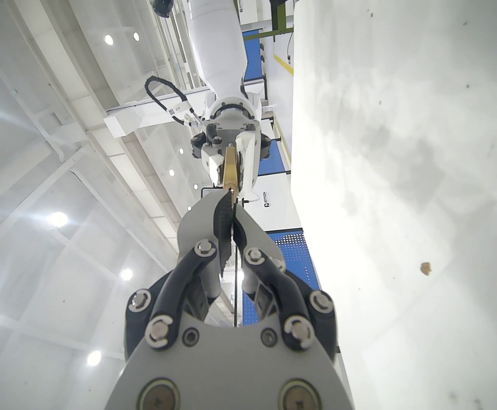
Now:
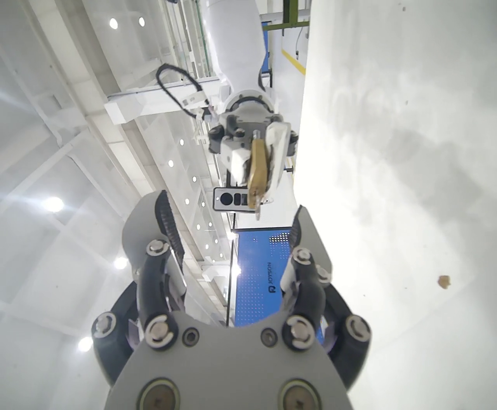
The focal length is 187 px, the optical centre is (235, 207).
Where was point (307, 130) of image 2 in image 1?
[298, 130]
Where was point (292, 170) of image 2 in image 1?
[290, 172]
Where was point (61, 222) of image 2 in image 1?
[65, 237]
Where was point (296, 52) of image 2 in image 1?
[288, 57]
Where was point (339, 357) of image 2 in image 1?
hidden
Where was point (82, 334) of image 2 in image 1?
[91, 348]
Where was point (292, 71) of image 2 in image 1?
[284, 75]
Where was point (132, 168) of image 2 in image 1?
[134, 179]
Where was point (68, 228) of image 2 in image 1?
[73, 242]
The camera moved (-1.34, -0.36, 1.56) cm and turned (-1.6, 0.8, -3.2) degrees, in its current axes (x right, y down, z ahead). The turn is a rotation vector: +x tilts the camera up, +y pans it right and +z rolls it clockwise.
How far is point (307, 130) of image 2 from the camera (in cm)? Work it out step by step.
Match in image 1: (298, 130)
Lens distortion: small
Without the rotation = (298, 130) rotated by (1.6, -0.8, 3.2) degrees = (300, 128)
Disparity in x = 300 − 307 = -7 px, too small to triangulate
Depth by eye ≈ 53.9 cm
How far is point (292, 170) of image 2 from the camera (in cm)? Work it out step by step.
Match in image 1: (290, 172)
Lens distortion: small
Without the rotation = (290, 172) rotated by (1.6, -0.8, 3.2) degrees = (289, 170)
Disparity in x = 289 − 292 = -3 px, too small to triangulate
Depth by eye ≈ 365.7 cm
